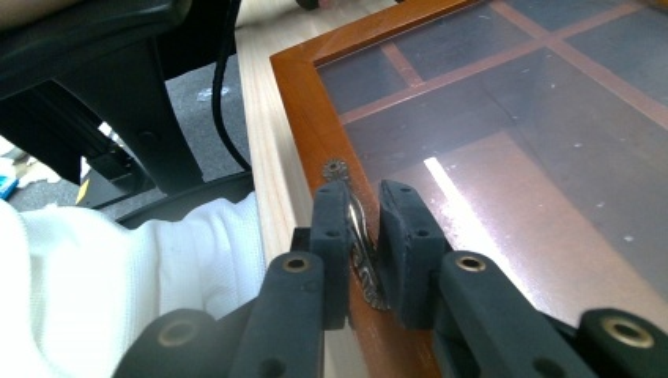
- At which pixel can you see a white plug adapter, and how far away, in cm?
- I can't answer that: there isn't a white plug adapter in the photo.
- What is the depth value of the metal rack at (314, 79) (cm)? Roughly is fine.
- I don't see any metal rack in this image.
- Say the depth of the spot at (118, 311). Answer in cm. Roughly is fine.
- Somewhere near 24 cm.
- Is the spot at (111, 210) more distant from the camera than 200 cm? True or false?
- false
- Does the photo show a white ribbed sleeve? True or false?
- true
